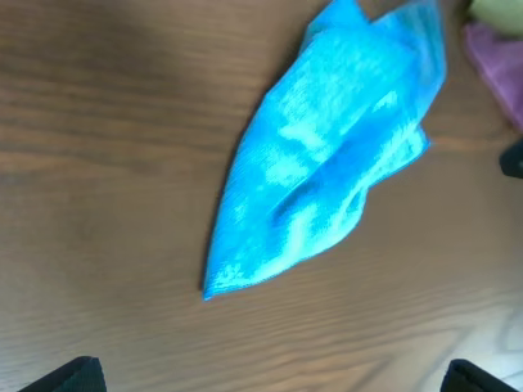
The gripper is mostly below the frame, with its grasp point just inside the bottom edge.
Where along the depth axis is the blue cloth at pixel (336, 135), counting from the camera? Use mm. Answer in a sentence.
That's 339 mm.
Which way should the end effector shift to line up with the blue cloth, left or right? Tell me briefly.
right
